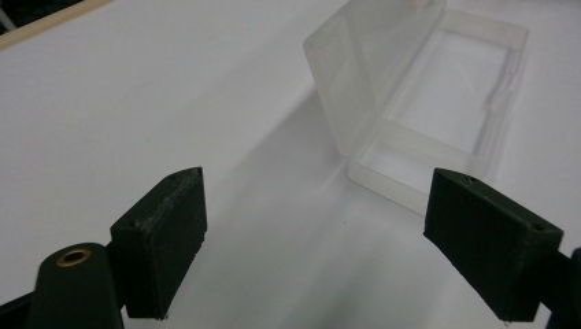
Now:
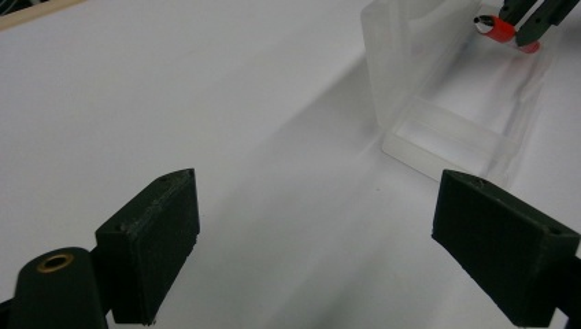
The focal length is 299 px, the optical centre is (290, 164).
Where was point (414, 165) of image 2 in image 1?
[381, 192]
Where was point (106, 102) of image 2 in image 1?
[57, 146]
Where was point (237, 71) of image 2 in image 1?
[196, 102]
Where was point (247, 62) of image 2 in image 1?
[207, 90]
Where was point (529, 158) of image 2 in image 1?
[501, 174]
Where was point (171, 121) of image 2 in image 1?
[126, 163]
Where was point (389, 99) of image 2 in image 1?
[350, 126]
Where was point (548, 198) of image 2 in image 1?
hidden
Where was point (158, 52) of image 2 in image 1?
[114, 87]
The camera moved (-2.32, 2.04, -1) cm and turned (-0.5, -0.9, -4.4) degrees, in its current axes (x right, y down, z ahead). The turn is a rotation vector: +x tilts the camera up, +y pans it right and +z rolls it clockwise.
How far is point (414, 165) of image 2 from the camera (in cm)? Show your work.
Match in image 1: (381, 192)
Lens distortion: small
With the camera's turn undone = (381, 192) rotated by (0.5, 0.9, 4.4) degrees = (384, 197)
Parallax in y = 197 - 165 = 32 px
Pixels from centre = 197 - 164 = 33 px
Depth = (focal length * move down - pixels from centre * move ahead) / parallax = (299 * 2.04 - 33 * (-1)) / 32 = (609.96 - (-33)) / 32 = 642.96 / 32 = 20.1 cm
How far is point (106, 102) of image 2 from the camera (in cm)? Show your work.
Match in image 1: (57, 146)
Lens distortion: small
With the camera's turn undone = (57, 146) rotated by (0.5, 0.9, 4.4) degrees = (66, 126)
Parallax in x = 66 - 106 = -40 px
Pixels from centre = 66 - 290 = -224 px
Depth = (focal length * move right - pixels from centre * move ahead) / parallax = (299 * (-2.32) - (-224) * (-1)) / (-40) = (-693.68 - 224) / (-40) = -917.68 / (-40) = 22.9 cm
